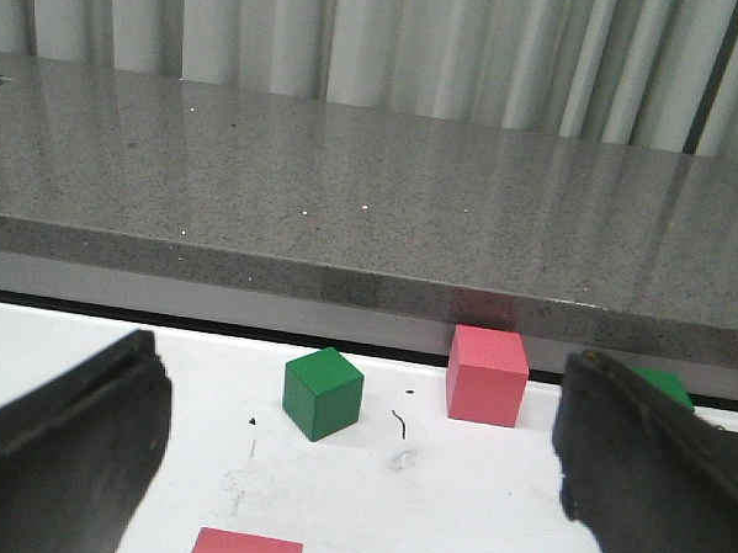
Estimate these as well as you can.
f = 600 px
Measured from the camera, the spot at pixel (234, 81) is 1138 millimetres away.
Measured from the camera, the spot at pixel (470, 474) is 488 millimetres away.
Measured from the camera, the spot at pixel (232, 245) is 574 millimetres away.
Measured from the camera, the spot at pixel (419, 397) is 561 millimetres away.
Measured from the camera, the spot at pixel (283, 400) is 522 millimetres away.
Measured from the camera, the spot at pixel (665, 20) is 1035 millimetres away.
